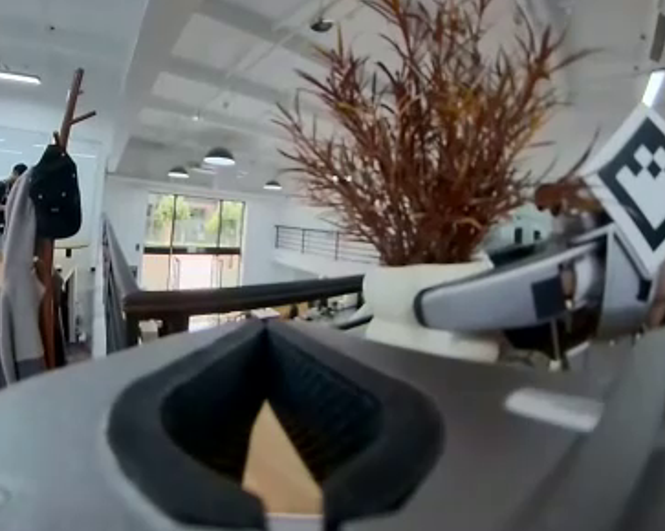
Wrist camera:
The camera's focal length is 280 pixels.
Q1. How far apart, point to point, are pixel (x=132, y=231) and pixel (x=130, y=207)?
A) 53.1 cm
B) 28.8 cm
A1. A

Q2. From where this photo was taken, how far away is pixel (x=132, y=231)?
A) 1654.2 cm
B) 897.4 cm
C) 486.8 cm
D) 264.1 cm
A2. C

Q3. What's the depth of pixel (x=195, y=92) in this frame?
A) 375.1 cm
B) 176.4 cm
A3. A

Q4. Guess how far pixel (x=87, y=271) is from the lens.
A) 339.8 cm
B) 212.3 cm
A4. A

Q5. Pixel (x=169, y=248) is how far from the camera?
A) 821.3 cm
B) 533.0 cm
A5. B

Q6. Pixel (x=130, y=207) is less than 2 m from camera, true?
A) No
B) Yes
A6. A

